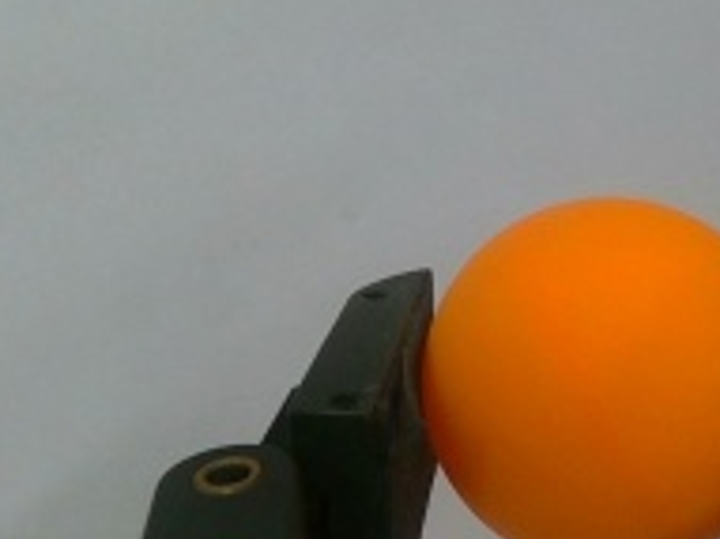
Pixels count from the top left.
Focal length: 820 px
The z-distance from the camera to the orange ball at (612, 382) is 8 centimeters.
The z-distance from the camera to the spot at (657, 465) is 8 centimeters.
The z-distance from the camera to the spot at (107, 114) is 25 centimeters.
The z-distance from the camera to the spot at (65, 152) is 24 centimeters.
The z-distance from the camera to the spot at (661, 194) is 22 centimeters.
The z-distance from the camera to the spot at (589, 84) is 24 centimeters.
